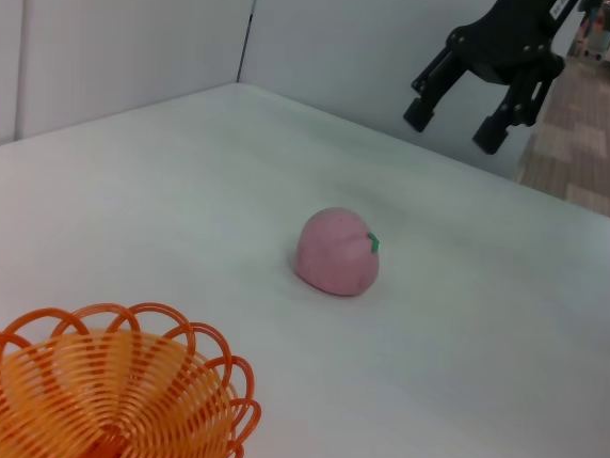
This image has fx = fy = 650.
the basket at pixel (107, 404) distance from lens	295 millimetres
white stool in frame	0
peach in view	1
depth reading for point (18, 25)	498 millimetres
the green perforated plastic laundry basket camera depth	Green perforated plastic laundry basket not found
